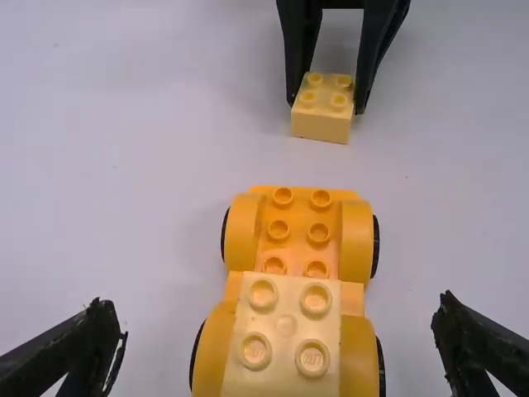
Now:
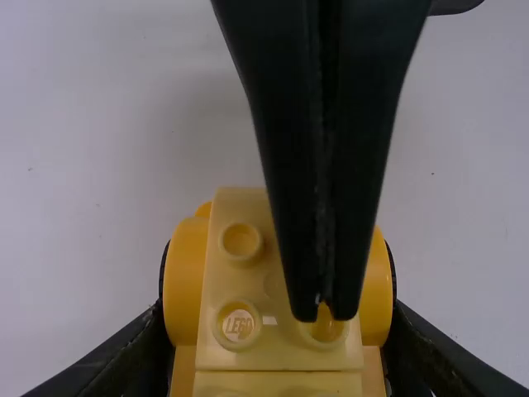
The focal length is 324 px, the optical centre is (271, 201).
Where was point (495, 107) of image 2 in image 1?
[466, 131]
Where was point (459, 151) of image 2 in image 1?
[432, 164]
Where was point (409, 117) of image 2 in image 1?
[394, 137]
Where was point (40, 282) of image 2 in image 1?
[121, 245]
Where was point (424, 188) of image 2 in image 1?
[400, 190]
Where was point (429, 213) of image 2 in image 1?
[401, 209]
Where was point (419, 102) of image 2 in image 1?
[404, 126]
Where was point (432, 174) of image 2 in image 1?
[408, 180]
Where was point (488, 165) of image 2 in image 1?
[453, 175]
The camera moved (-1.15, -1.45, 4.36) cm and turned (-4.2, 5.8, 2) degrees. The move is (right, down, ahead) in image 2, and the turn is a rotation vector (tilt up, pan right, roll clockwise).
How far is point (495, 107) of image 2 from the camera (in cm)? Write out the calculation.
Match in image 1: (466, 131)
Lens distortion: small
With the camera's turn undone = (466, 131) rotated by (4.2, -5.8, -2) degrees = (424, 104)
Parallax in x = 424 - 495 = -71 px
Pixels from centre = 424 - 271 = 153 px
Depth = (focal length * move right - pixels from centre * move ahead) / parallax = (324 * (-1.15) - 153 * 4.36) / (-71) = (-372.6 - 667.08) / (-71) = -1039.68 / (-71) = 14.6 cm
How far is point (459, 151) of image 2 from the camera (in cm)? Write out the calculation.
Match in image 1: (432, 164)
Lens distortion: small
With the camera's turn undone = (432, 164) rotated by (4.2, -5.8, -2) degrees = (393, 137)
Parallax in x = 393 - 459 = -66 px
Pixels from centre = 393 - 271 = 122 px
Depth = (focal length * move right - pixels from centre * move ahead) / parallax = (324 * (-1.15) - 122 * 4.36) / (-66) = (-372.6 - 531.92) / (-66) = -904.52 / (-66) = 13.7 cm
